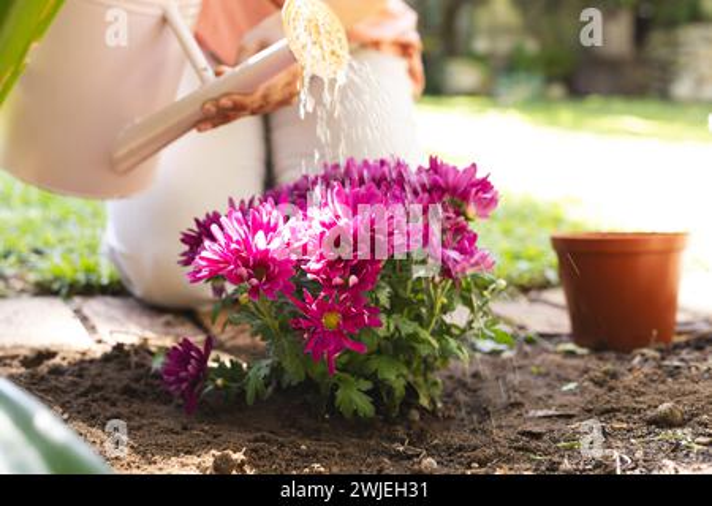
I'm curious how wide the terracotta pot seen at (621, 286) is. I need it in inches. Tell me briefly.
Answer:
Side to side, the width of the terracotta pot seen at (621, 286) is about 5.7 inches.
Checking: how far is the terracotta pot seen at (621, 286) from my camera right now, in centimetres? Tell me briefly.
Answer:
The terracotta pot seen at (621, 286) has a depth from the camera of 188.9 centimetres.
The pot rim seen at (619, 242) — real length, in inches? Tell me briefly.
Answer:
Judging from the image, the pot rim seen at (619, 242) is about 5.8 inches long.
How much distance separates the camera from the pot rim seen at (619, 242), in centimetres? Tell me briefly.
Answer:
From the lens, the pot rim seen at (619, 242) is about 187.1 centimetres away.
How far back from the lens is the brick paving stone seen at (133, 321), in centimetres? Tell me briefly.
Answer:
The brick paving stone seen at (133, 321) is at a depth of 202.1 centimetres.
